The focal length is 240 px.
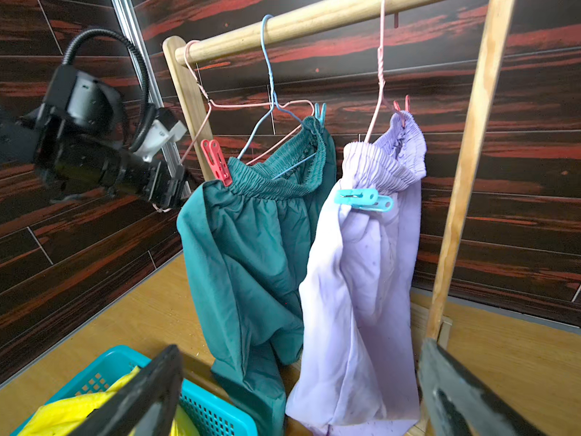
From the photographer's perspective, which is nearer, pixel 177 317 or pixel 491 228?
pixel 491 228

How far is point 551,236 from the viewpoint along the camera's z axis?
45.7 centimetres

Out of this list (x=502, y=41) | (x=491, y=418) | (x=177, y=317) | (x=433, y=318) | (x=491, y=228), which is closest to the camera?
(x=491, y=418)

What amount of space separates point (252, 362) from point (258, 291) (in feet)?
0.348

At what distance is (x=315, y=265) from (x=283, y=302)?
0.916 ft

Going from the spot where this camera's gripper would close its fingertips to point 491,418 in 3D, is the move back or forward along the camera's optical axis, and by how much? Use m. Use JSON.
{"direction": "back", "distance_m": 0.036}

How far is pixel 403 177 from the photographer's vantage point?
11.00 inches

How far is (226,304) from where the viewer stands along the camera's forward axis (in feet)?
1.023

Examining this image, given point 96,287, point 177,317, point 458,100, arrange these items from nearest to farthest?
point 458,100 → point 177,317 → point 96,287

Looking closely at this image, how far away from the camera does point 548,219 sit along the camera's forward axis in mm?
448

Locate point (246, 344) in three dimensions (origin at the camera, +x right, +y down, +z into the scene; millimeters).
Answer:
(-62, 165, 343)

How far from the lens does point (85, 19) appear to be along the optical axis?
64.8 centimetres

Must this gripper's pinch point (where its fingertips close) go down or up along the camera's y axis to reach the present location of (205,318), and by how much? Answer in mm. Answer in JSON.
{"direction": "down", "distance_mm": 80}

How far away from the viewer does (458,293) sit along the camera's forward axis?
23.81 inches

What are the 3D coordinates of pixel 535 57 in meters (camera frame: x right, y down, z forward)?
(0.377, -0.230, 0.365)

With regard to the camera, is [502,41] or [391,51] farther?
[391,51]

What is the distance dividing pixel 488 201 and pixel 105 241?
1.020 meters

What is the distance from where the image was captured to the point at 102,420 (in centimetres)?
6.7

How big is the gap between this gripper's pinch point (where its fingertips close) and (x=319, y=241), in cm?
11.1

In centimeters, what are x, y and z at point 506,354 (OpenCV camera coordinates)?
(42.7, 25.1, 47.4)

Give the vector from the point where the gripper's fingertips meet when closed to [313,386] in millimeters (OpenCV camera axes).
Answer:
(20, 103, 142)

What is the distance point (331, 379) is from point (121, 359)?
0.462 metres

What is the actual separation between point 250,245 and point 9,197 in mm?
643

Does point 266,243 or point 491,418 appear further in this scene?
point 266,243

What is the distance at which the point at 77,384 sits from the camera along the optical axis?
438mm

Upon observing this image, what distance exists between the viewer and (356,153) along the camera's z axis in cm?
24.0

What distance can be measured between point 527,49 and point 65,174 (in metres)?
0.682
